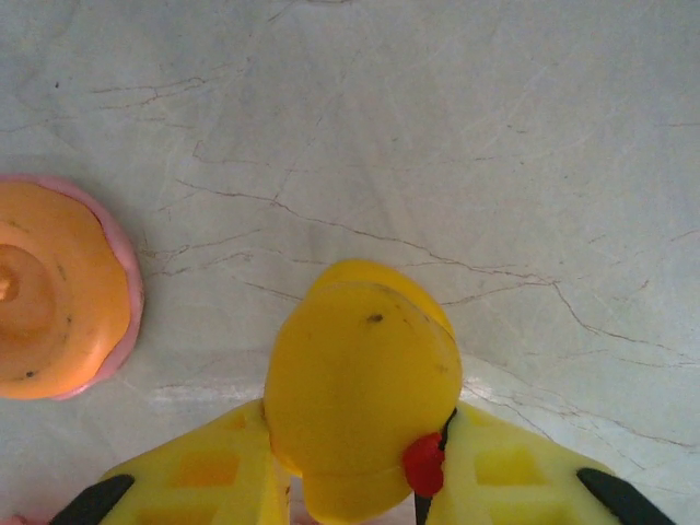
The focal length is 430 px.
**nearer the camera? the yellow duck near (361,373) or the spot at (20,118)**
yellow duck near (361,373)

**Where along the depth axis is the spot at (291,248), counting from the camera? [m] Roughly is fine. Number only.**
0.12

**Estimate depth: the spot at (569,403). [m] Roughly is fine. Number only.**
0.12

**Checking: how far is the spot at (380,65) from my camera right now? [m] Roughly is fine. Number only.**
0.11

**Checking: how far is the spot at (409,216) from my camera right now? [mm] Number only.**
113

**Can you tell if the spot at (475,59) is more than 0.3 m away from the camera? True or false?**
False.

